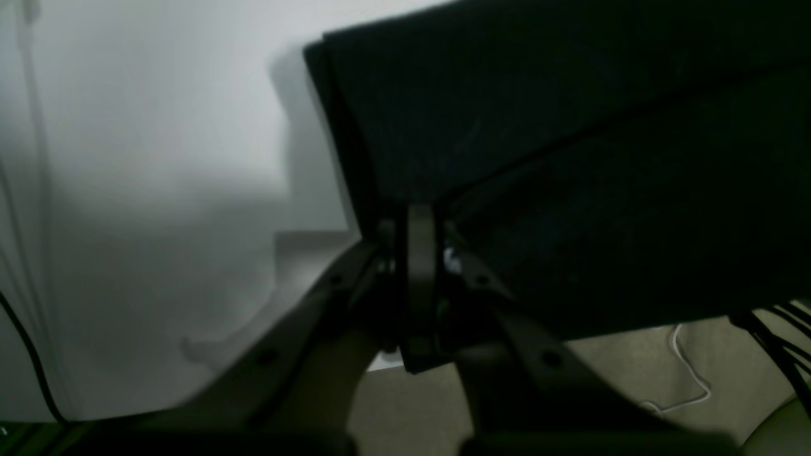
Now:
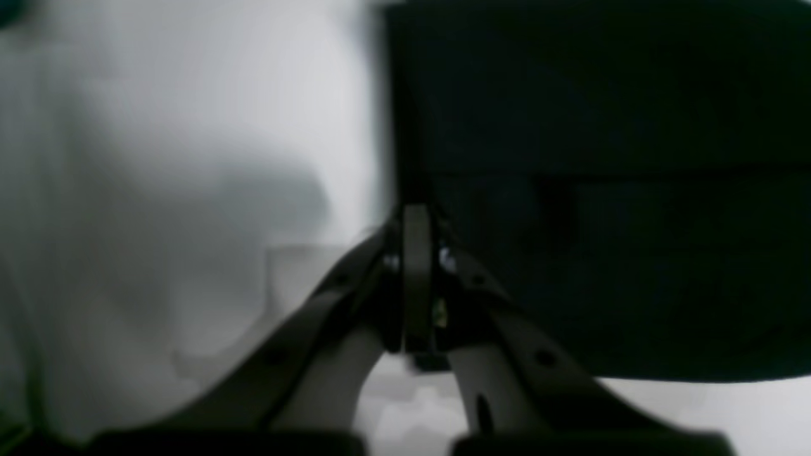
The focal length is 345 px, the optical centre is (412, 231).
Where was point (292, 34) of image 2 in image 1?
out of view
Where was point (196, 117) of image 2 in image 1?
[111, 27]
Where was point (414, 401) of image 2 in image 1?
hidden
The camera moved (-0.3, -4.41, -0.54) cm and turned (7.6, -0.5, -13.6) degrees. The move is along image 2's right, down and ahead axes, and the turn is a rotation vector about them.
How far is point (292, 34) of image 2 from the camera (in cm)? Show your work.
In image 1: out of view, so can't triangulate
Depth by eye ≈ 16.0 cm
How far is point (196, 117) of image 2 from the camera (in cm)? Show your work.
In image 1: (111, 27)
Lens distortion: small
Without the rotation = (111, 27) rotated by (-7.6, 0.5, 13.6) degrees = (185, 28)
Parallax in y = 28 − 117 = -89 px
Pixels from centre = 28 − 231 = -203 px
Depth = (focal length × move down − pixels from centre × move ahead) ÷ parallax = (345 × (-4.41) − (-203) × (-0.54)) ÷ (-89) = (-1521.45 − 109.62) ÷ (-89) = -1631.07 ÷ (-89) = 18.3 cm
